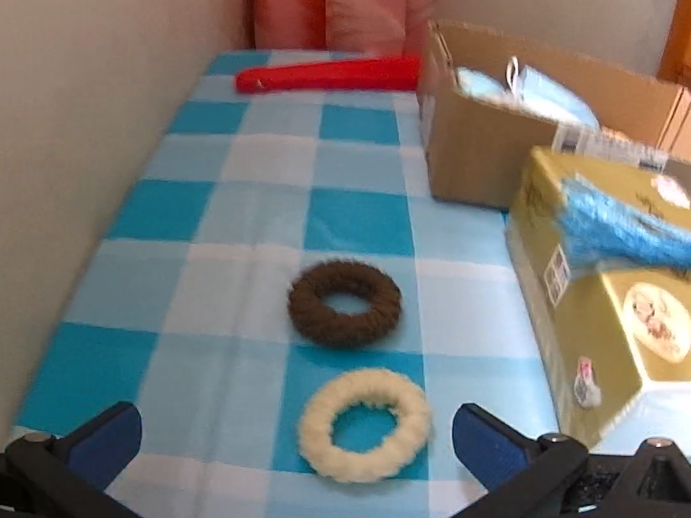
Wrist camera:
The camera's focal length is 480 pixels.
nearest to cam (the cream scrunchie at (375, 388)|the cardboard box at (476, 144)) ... the cream scrunchie
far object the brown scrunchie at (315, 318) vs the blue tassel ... the brown scrunchie
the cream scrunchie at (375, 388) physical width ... 4.6 cm
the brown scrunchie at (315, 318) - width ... 4.7 cm
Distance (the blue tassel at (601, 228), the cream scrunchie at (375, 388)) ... 10.1 cm
